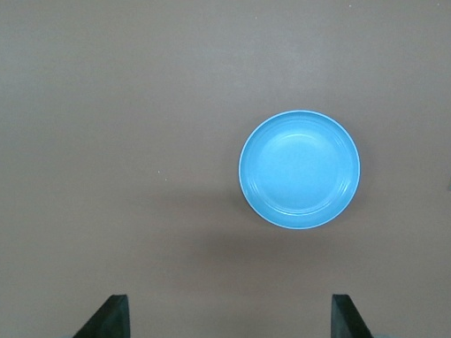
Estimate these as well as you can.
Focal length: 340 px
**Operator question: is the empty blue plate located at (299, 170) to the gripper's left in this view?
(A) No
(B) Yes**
(A) No

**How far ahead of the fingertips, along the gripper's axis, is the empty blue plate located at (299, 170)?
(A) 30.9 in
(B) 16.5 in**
(B) 16.5 in

